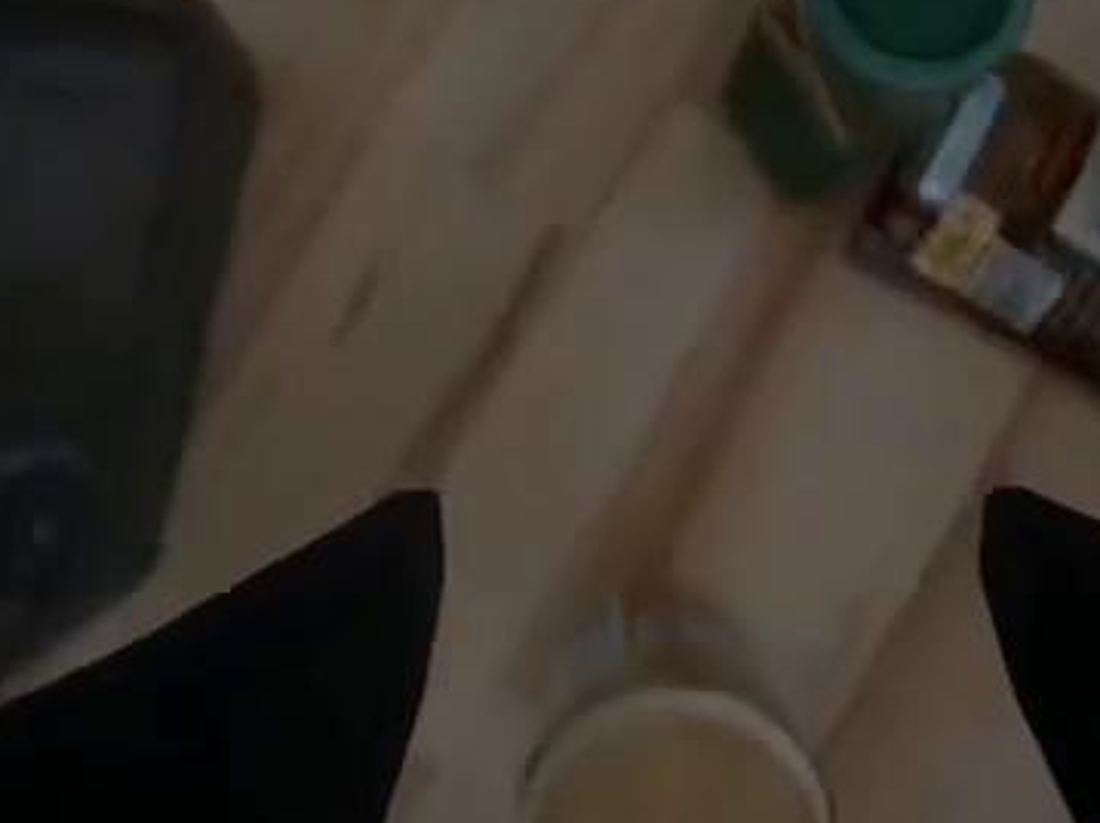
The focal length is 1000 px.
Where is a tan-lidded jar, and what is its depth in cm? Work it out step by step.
Position in the image: (674, 796)
Edges: (526, 798), (825, 798)
Span in the image = 825 − 526 = 299 px
True span ≈ 5.4 cm
Depth = focal length × true span ÷ span in the image = 1000 × 5.4 ÷ 299 = 18.1 cm
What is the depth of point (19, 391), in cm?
28.7
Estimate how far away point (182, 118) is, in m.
0.29
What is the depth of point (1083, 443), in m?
0.29
